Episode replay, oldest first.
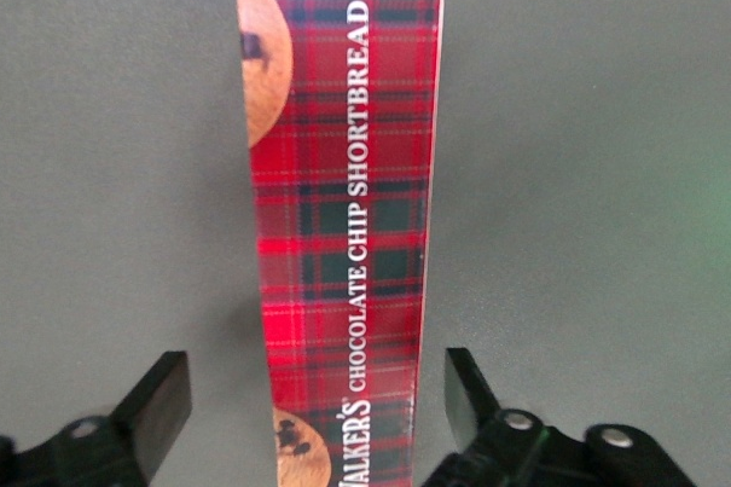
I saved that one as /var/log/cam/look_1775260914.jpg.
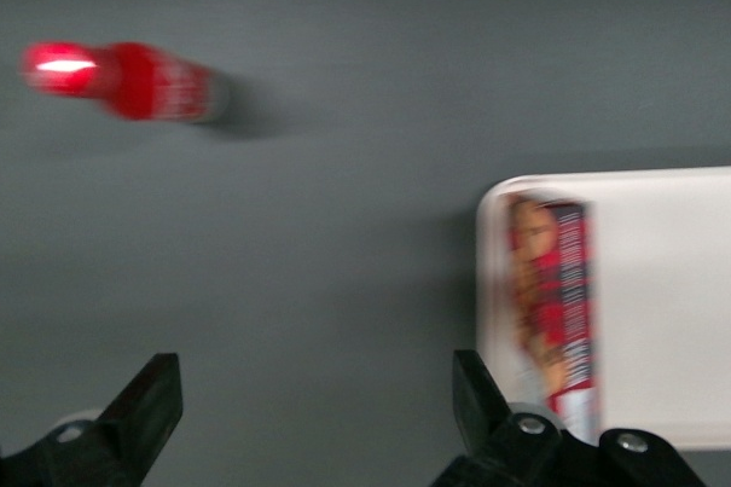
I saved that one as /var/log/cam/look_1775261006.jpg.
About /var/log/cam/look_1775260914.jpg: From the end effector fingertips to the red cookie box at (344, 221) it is 7.5cm.
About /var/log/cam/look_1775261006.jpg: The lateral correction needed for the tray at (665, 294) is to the right.
